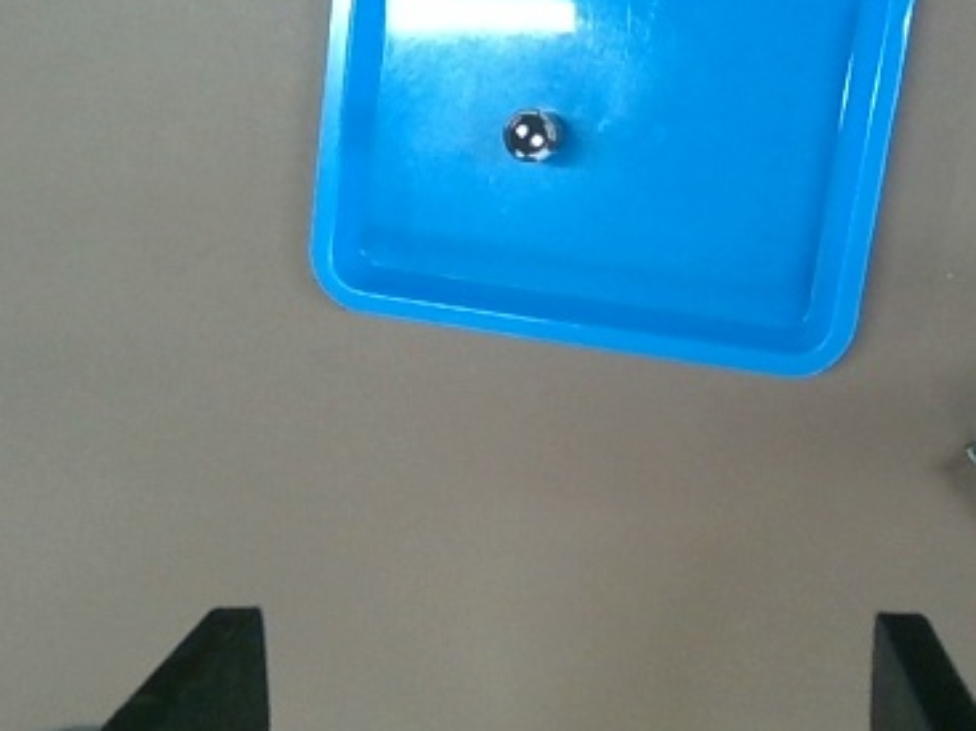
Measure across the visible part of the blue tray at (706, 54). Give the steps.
Physical size ≈ 33.0 cm
Edge pixels: (328, 77), (883, 159)
Size in pixels = √((883 − 328)² + (159 − 77)²) = 561 px
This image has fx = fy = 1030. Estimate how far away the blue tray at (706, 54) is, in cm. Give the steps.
Depth = focal length × physical size ÷ size in pixels = 1030 × 33.0 ÷ 561 = 60.6 cm
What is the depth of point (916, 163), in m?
0.629
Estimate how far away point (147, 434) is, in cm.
67.9
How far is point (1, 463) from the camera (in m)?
0.687
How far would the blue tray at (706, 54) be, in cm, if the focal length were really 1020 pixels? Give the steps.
Depth = focal length × physical size ÷ size in pixels = 1020 × 33.0 ÷ 561 = 60.0 cm
